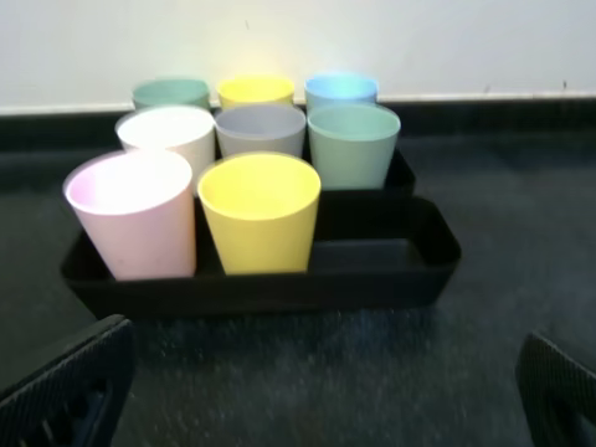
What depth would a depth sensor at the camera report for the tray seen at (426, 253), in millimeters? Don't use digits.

Three hundred fifteen millimetres.

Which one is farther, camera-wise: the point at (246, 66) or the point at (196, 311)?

The point at (246, 66).

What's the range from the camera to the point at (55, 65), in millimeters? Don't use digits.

Four hundred forty-one millimetres.

